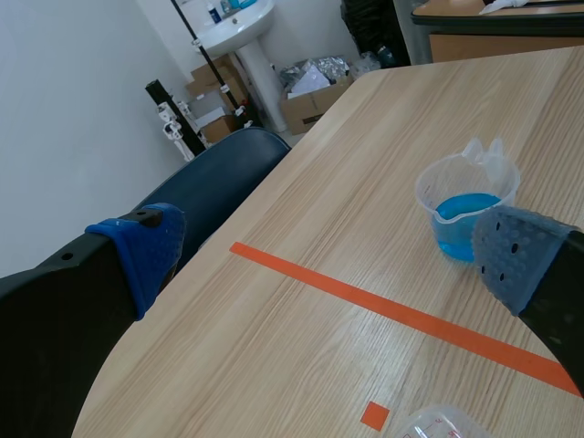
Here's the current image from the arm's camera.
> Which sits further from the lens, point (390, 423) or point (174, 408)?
point (174, 408)
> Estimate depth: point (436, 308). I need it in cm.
35.9
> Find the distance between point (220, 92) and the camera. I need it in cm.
234.2
